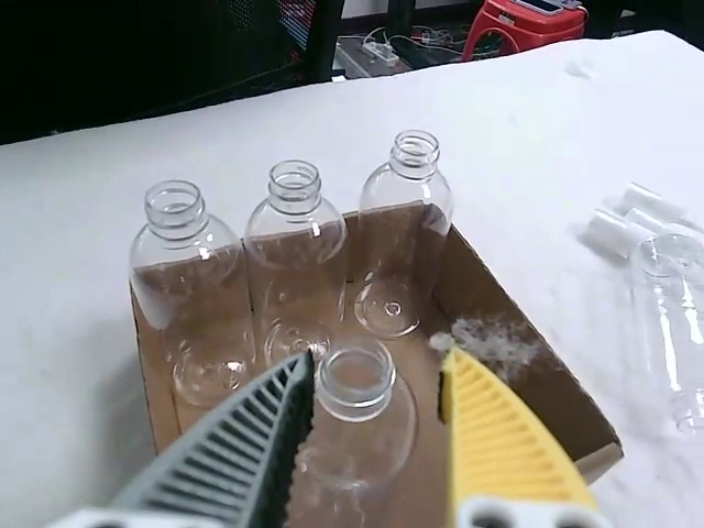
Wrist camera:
Depth comparison between pixel (158,248) and pixel (607,334): which is farther?
Pixel (607,334), by depth.
Tell me how far into the scene pixel (262,465) sits, measured from the camera. I need it in mm.
It's roughly 92 mm from the lens.
Range to pixel (4,308) (mm)?
Approximately 269 mm.
Pixel (158,248) to pixel (4,308), how far (mm)?
Roughly 152 mm.
how far away is pixel (285,98) from the camera in this shot
I need it in mm.
Somewhere near 433 mm.
How far apart, point to point, are pixel (607,334) and pixel (262,465) (mm)?
It comes to 249 mm.
